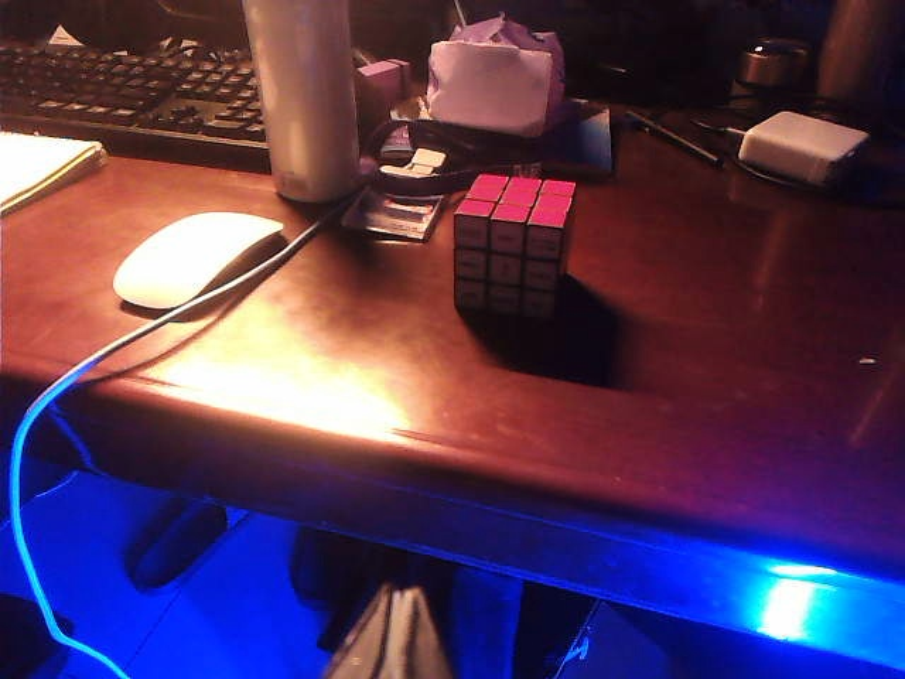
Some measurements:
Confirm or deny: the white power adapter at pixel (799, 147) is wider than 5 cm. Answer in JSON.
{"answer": true}
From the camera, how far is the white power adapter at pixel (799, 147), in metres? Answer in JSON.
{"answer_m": 0.495}
